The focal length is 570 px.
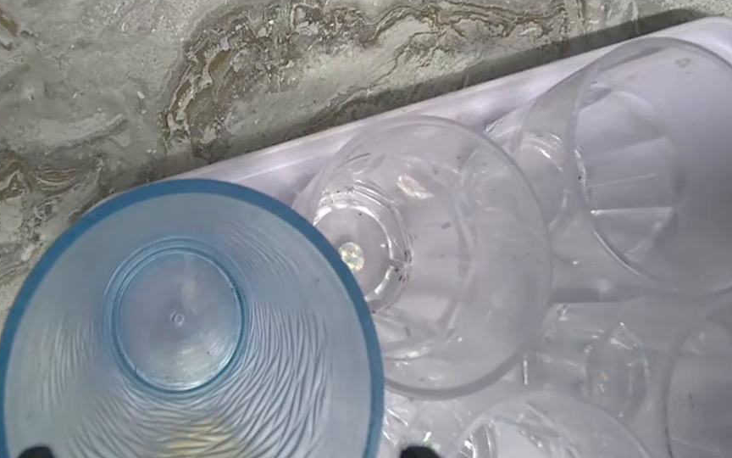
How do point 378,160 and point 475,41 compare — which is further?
point 475,41

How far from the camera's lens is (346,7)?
0.286m

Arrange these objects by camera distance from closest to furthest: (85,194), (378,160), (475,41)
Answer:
(85,194) < (378,160) < (475,41)

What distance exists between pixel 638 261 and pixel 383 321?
0.137m

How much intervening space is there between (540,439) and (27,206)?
259 mm

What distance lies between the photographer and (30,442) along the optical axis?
4.28 inches

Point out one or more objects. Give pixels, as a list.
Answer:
- blue glass (180, 382)

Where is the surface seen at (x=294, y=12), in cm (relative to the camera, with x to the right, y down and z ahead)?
(-3.6, -10.2, 27.7)

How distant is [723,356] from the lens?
340 mm

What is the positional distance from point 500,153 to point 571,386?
109 mm

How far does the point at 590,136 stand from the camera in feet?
1.029

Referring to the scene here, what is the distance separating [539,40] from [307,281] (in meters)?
0.238

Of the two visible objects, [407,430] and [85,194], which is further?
[407,430]

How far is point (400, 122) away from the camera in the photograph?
10.80 inches

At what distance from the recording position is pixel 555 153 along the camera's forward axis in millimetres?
312

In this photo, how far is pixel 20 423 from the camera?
0.107 m

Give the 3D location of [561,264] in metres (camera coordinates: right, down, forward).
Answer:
(0.091, 0.014, 0.315)

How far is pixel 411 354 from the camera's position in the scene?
0.284 m
